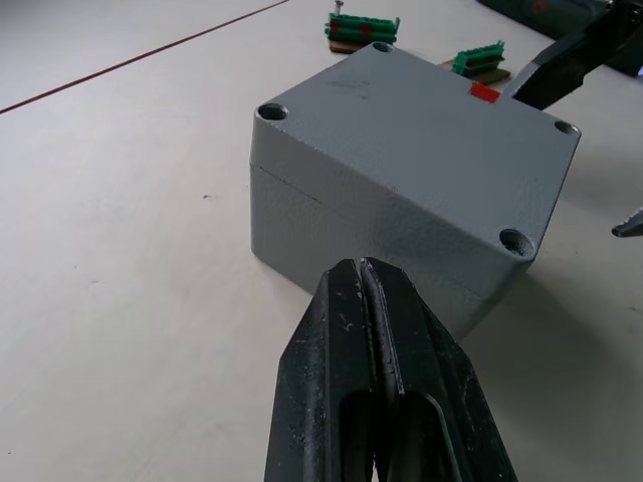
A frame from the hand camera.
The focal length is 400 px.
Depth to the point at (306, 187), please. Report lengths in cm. 10.8 centimetres.
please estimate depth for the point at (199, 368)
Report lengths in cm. 11.6 centimetres.
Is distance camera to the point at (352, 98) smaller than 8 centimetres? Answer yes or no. No.
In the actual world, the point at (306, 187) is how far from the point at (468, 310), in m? 0.053 metres.
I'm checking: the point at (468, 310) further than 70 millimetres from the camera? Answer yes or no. Yes.
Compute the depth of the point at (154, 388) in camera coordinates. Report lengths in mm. 111 millimetres.
